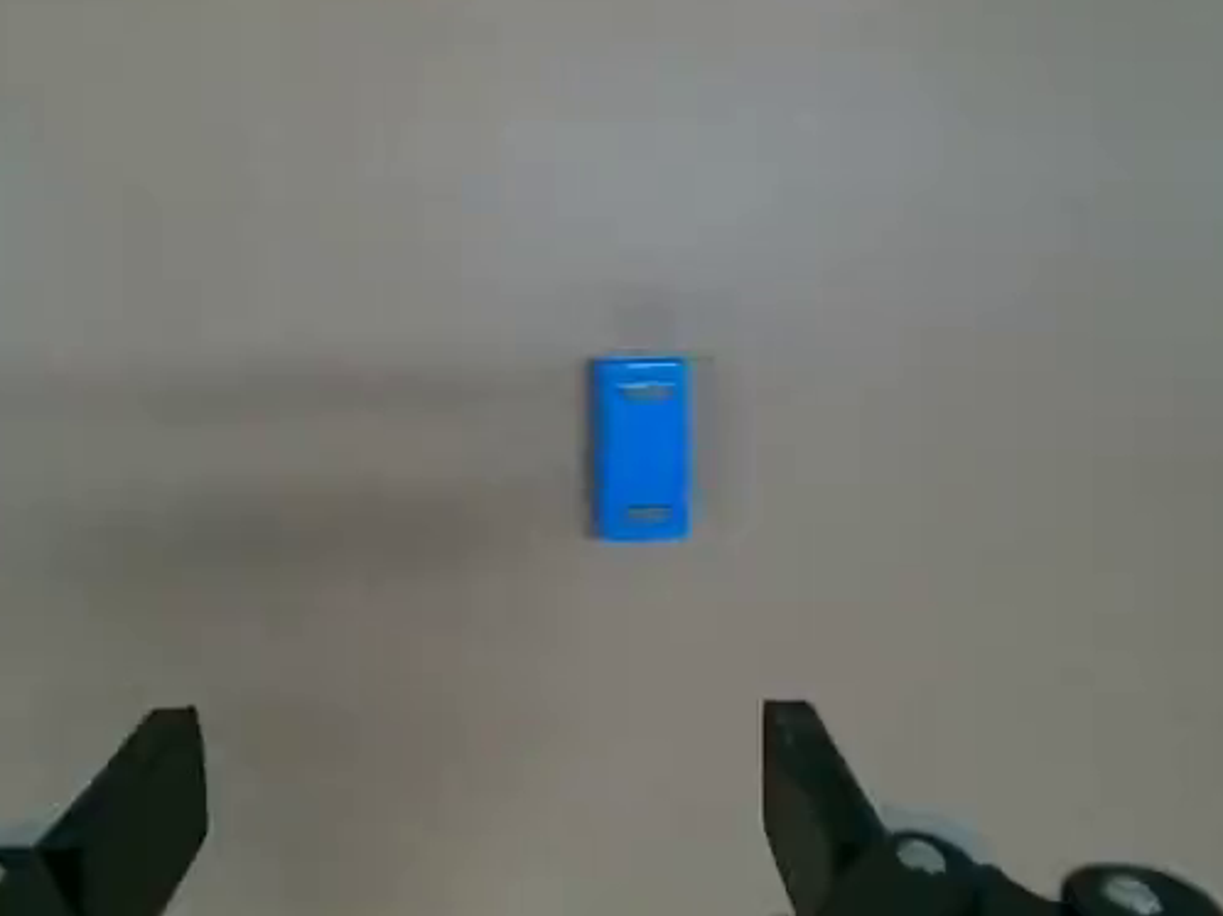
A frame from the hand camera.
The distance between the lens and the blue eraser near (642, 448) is 0.558 meters.
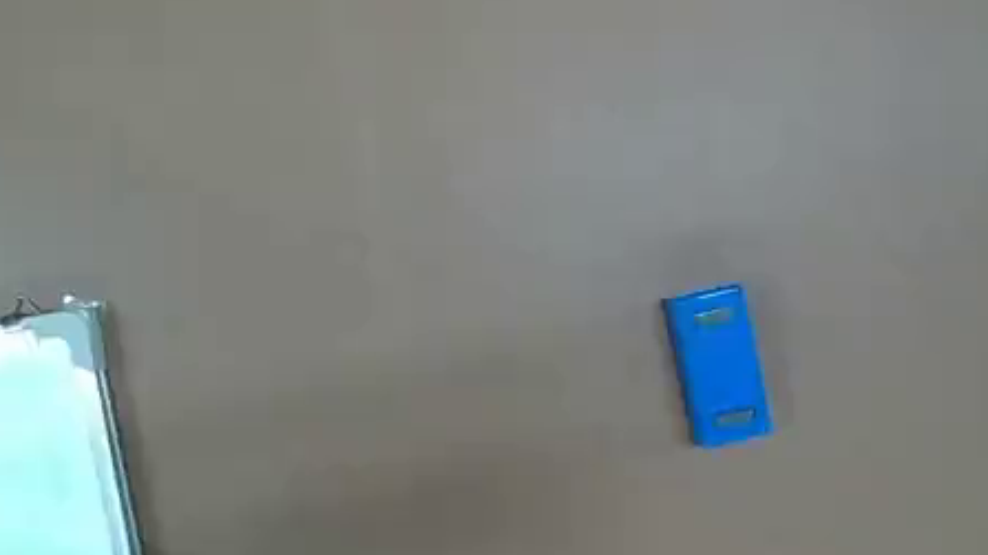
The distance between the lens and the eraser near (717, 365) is 0.599 meters.
